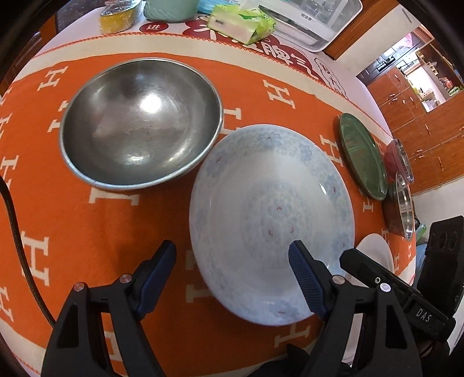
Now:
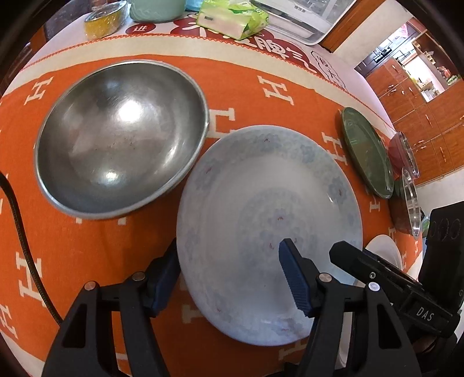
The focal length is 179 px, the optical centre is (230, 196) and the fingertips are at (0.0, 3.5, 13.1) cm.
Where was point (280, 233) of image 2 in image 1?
[279, 221]
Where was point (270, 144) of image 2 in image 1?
[272, 141]
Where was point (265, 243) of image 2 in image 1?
[265, 229]
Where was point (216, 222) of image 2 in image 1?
[223, 206]
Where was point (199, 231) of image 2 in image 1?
[208, 213]
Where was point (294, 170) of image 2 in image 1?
[292, 166]
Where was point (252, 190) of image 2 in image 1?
[254, 181]
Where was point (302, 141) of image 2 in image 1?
[301, 140]
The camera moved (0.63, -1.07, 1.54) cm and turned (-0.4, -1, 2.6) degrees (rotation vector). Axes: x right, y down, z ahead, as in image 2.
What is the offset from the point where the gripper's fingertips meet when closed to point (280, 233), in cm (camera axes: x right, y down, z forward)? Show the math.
Match in image 1: (279, 221)
Lens distortion: small
With the camera's turn undone = (279, 221) rotated by (0.4, 1, -2.6) degrees = (283, 218)
Disparity in y = 218 − 233 = -15 px
Pixels from centre = 218 − 196 = 22 px
Depth = (focal length × move down − pixels from centre × move ahead) / disparity = (179 × (-1.07) − 22 × 1.54) / (-15) = (-191.53 − 33.88) / (-15) = -225.41 / (-15) = 15.0 cm
Right of the camera ≈ 4.4 cm
Down from the camera ≈ 3.2 cm
Offset = (right, down, depth) − fingertips = (4.4, 3.2, 15.0) − (0.0, 3.5, 13.1) = (4.4, -0.3, 1.9) cm
Between the fingers? no
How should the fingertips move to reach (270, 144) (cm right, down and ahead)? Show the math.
Match in image 1: (272, 141)
Lens distortion: small
With the camera's turn undone = (272, 141) rotated by (0.4, 1, -2.6) degrees = (273, 137)
Disparity in y = 137 − 144 = -7 px, too small to triangulate
Depth by eye ≈ 14.6 cm
Right of the camera ≈ 3.4 cm
Down from the camera ≈ -4.5 cm
Offset = (right, down, depth) − fingertips = (3.4, -4.5, 14.6) − (0.0, 3.5, 13.1) = (3.4, -8.0, 1.5) cm
Between the fingers? no
